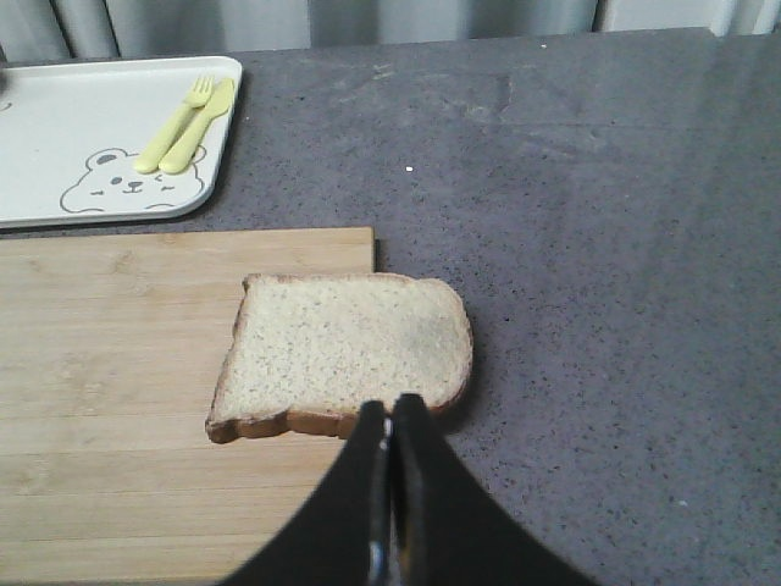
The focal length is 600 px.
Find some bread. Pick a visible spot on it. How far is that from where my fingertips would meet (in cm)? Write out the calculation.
Where the fingertips would meet: at (402, 444), depth ≈ 11.7 cm
Bread: at (323, 342), depth ≈ 33.8 cm
Forward = object depth - fingertip depth = 33.8 - 11.7 = 22.1 cm
Right of the fingertips ≈ -3.8 cm
Down from the fingertips ≈ 0.4 cm
Total distance = sqrt(forward^2 + right^2 + down^2) = sqrt(22.1^2 + (-3.8)^2 + 0.4^2) = 22.4 cm
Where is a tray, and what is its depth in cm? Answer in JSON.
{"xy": [77, 121], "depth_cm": 58.1}
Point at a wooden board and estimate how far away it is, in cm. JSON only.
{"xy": [117, 488], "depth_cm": 29.8}
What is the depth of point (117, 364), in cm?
35.4
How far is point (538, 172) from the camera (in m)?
0.499
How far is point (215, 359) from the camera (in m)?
0.354
